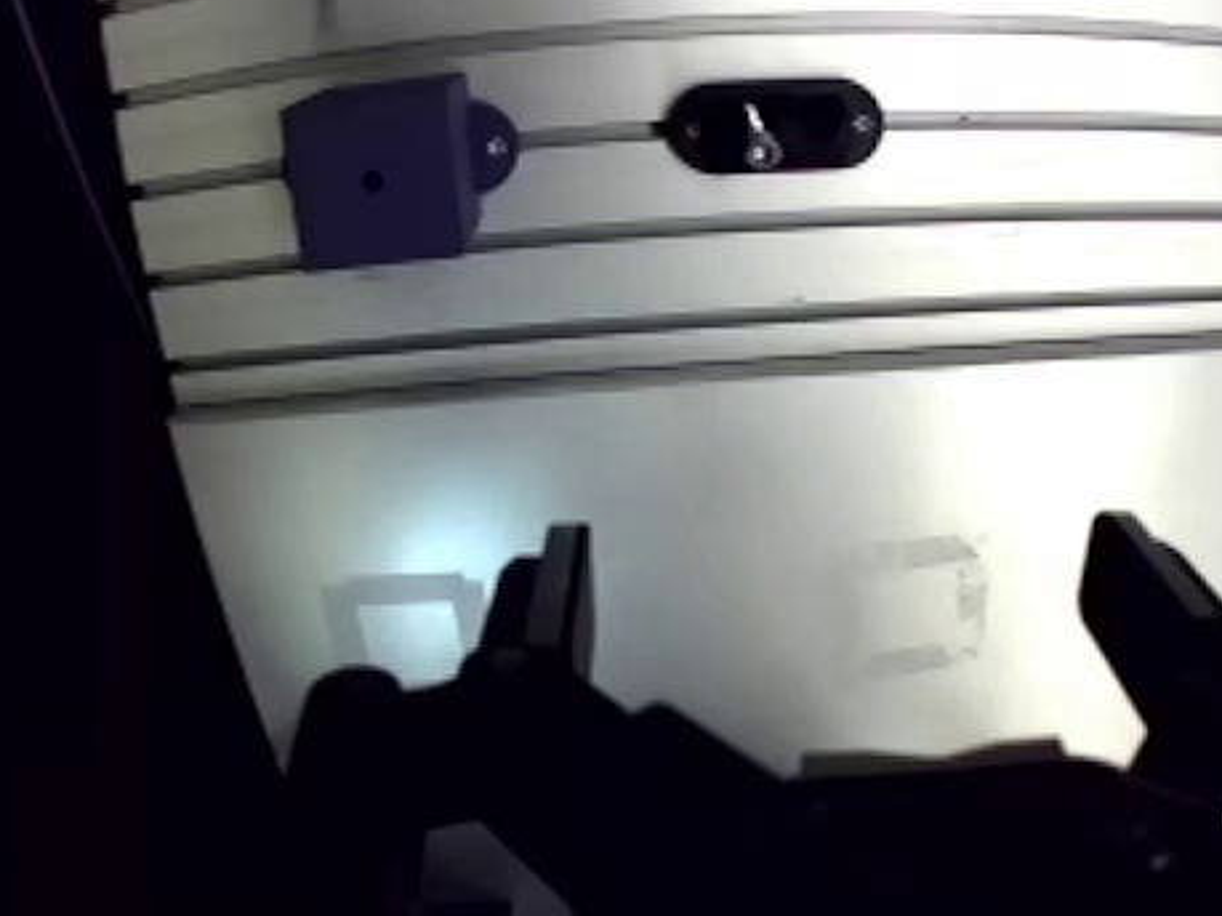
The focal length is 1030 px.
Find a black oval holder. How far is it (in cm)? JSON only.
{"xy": [773, 123], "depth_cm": 46.7}
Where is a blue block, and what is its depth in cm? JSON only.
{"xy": [379, 166], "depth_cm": 41.5}
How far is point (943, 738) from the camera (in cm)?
64.5
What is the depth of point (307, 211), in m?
0.420
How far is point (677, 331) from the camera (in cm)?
53.0
